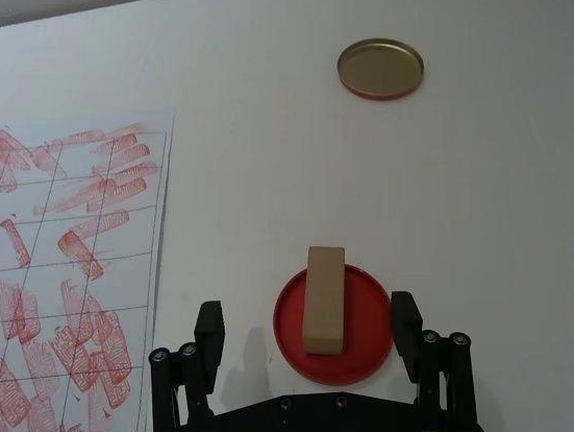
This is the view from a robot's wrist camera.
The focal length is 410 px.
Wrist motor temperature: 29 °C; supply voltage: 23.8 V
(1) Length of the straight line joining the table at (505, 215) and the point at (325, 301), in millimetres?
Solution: 132 mm
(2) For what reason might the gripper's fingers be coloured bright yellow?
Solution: The gripper's fingers are black, not yellow.
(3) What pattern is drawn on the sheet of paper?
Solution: The paper bears a grid of thin dark lines with red marks across many of its cells.
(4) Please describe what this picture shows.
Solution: A black two-fingered gripper is positioned over a white surface around a tan block resting on a round red object, with a gold-coloured round lid-like object farther away and a marked sheet of paper to the left.
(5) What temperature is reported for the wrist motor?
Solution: 29 °C
